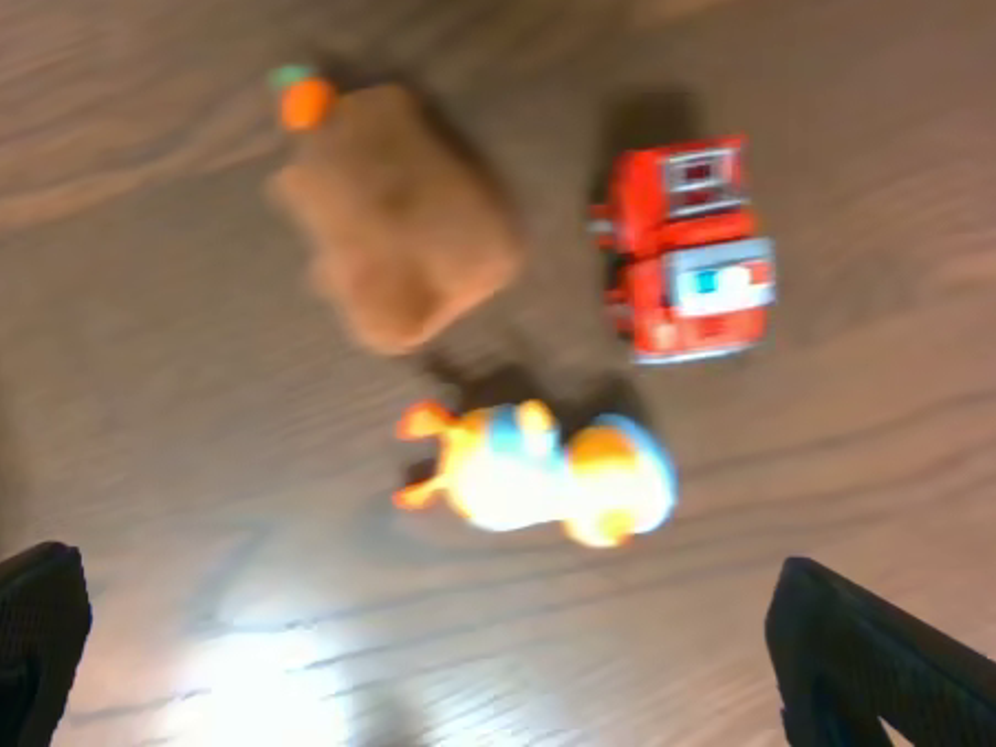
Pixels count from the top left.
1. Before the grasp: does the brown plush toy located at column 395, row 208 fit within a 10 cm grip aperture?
yes
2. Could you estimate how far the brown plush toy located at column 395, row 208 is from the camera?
Around 29.0 cm.
